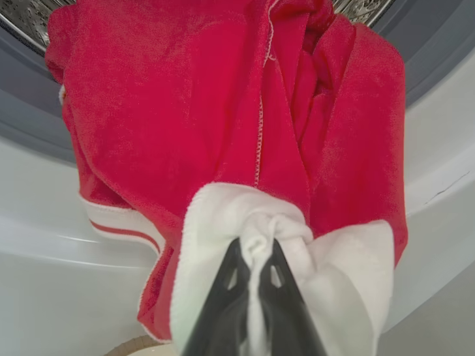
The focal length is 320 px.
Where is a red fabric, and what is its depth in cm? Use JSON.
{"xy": [161, 64], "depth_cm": 18.7}
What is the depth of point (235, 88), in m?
0.18
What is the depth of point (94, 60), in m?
0.18
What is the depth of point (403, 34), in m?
0.19
